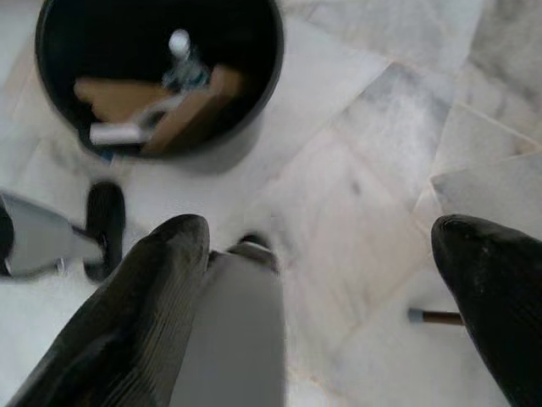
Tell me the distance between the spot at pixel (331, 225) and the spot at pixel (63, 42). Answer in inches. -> 19.3in
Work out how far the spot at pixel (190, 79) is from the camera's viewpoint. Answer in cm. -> 61.7cm
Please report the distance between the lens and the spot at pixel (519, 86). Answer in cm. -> 66.9cm
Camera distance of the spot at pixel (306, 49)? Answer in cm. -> 66.1cm
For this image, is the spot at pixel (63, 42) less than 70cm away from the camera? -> Yes
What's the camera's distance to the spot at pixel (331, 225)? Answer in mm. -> 645mm
